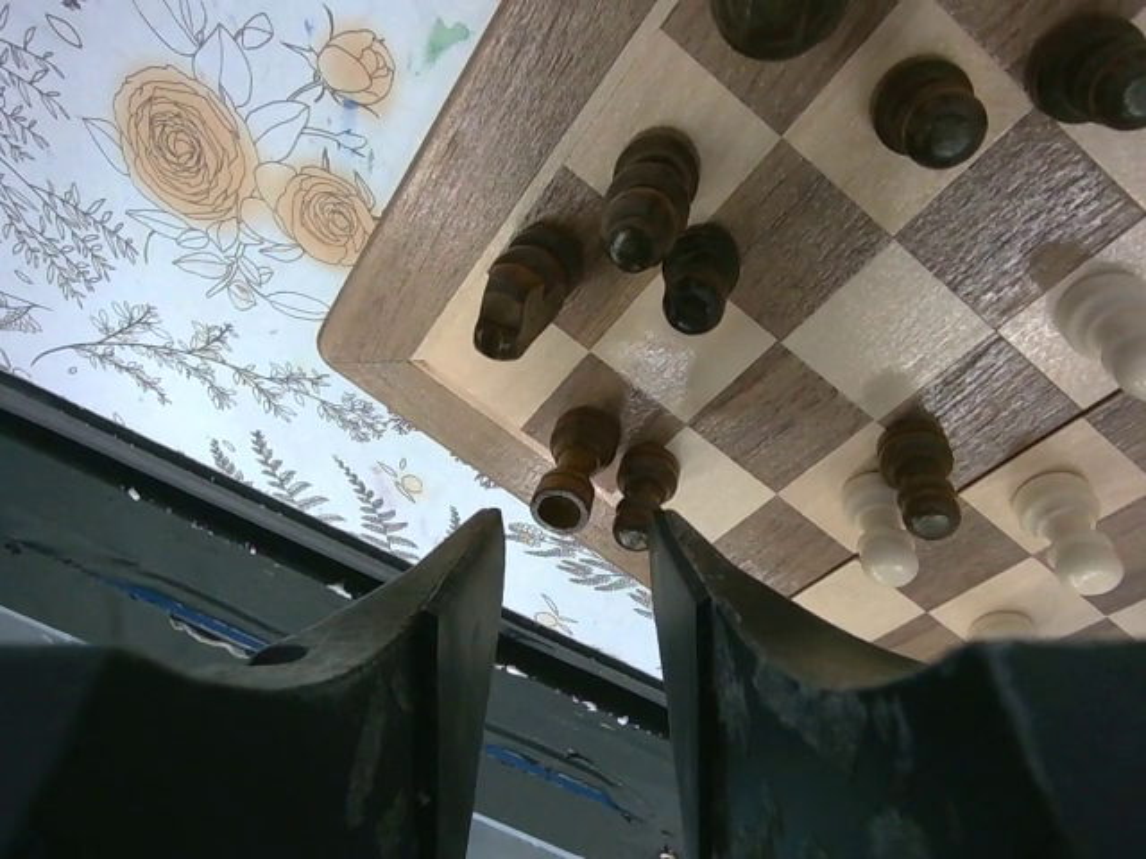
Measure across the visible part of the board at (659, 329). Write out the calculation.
True size ≈ 16.5 cm
Endpoints: (323, 329), (1051, 329)
Size in pixels = 1051 - 323 = 728 px
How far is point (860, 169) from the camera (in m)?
0.131
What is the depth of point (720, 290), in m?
0.126
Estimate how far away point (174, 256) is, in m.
0.203
